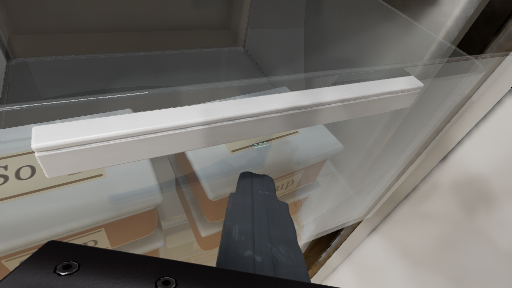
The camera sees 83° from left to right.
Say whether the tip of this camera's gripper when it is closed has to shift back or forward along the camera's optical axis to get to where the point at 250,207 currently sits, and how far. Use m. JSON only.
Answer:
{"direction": "back", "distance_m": 0.053}

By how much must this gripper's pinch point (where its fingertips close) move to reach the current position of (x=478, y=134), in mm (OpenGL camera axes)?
(212, 39, -92)

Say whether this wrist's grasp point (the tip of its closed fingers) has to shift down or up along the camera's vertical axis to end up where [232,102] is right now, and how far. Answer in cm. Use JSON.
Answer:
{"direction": "up", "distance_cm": 4.8}

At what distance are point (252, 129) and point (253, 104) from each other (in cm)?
1.2

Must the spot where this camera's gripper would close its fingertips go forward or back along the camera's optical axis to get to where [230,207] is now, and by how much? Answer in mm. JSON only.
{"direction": "back", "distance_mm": 56}

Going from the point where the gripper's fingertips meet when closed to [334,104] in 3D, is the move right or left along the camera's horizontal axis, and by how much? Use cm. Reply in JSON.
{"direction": "right", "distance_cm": 4.3}

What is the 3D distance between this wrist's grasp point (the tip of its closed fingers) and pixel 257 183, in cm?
2.1

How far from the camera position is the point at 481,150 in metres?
0.28

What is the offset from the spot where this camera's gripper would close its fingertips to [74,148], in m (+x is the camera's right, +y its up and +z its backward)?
(-0.063, 0.028, 0.080)

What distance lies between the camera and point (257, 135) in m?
0.14

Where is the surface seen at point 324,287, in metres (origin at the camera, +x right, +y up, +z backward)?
(0.017, -0.035, -0.072)

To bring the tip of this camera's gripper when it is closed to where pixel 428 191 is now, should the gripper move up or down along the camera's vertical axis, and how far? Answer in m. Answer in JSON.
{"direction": "down", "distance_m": 0.025}

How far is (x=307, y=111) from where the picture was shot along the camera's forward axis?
0.15 meters

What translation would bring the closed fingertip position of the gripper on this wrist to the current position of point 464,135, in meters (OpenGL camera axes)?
(0.204, 0.038, -0.098)

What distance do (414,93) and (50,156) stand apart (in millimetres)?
190

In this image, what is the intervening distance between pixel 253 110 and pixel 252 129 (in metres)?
0.01

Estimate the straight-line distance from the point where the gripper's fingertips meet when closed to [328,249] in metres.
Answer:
0.40

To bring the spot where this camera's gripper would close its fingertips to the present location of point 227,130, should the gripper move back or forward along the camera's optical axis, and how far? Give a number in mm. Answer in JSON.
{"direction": "back", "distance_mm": 53}

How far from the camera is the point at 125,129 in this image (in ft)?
0.35

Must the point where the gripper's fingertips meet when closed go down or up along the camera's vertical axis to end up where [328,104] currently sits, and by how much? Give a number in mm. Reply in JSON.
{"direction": "up", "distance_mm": 50}
